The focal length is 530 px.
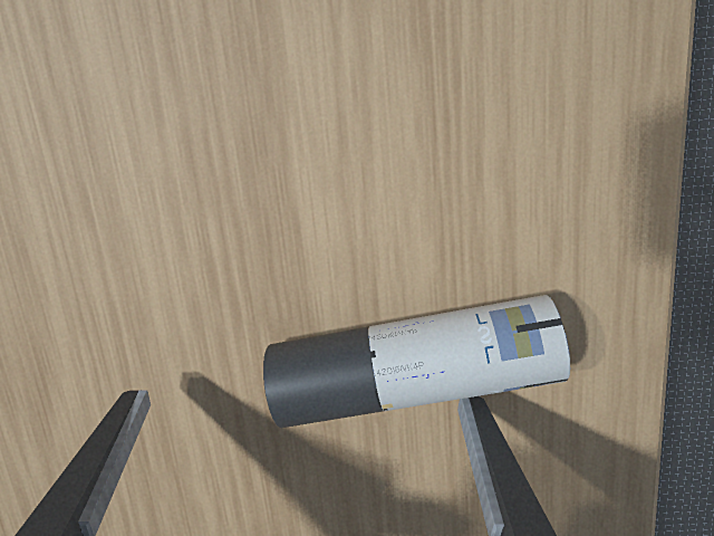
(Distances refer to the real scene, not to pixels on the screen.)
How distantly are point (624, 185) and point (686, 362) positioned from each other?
3.569 ft

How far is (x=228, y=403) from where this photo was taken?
5.84 inches

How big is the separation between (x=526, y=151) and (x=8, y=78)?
0.407 feet

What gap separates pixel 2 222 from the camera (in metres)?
0.136

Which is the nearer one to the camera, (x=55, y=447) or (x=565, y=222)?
(x=565, y=222)

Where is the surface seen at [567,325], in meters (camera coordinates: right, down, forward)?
(0.055, 0.015, 0.138)

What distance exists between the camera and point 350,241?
0.134 metres

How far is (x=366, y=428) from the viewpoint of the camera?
14.9 cm

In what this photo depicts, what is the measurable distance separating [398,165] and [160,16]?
64mm

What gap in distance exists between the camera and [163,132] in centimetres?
12.8

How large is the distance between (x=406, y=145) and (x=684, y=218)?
1.006 metres

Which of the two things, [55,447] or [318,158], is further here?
[55,447]

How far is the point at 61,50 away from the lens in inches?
4.86

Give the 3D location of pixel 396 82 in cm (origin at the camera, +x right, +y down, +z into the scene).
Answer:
(0.9, -4.3, 12.3)

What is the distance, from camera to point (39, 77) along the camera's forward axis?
0.412 feet

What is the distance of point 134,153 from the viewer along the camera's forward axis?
0.130 meters

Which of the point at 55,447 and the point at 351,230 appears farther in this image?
the point at 55,447
